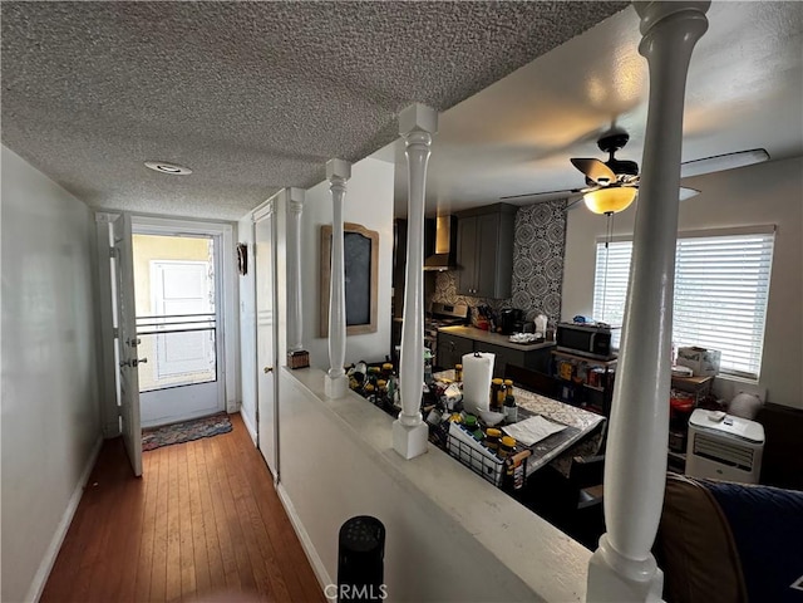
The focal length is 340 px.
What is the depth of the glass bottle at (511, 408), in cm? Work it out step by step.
Edge pixels: (508, 390), (512, 423)
Actual size ≈ 17.6 cm
Size in the image = √((512 − 508)² + (423 − 390)²) = 33 px
Distance from the camera = focal length × actual size ÷ size in the image = 340 × 17.6 ÷ 33 = 181.3 cm
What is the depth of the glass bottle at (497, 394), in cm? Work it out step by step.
Edge pixels: (497, 378), (497, 410)
Actual size ≈ 18.9 cm
Size in the image = 410 − 378 = 32 px
Distance from the camera = focal length × actual size ÷ size in the image = 340 × 18.9 ÷ 32 = 200.8 cm
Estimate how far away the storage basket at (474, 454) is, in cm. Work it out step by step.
Edge pixels: (446, 435), (502, 473)
Actual size ≈ 22.9 cm
Size in the image = √((502 − 446)² + (473 − 435)²) = 68 px
Distance from the camera = focal length × actual size ÷ size in the image = 340 × 22.9 ÷ 68 = 114.5 cm
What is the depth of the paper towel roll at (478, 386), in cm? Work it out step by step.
Edge pixels: (478, 352), (478, 413)
Actual size ≈ 32.4 cm
Size in the image = 413 − 352 = 61 px
Distance from the camera = focal length × actual size ÷ size in the image = 340 × 32.4 ÷ 61 = 180.6 cm
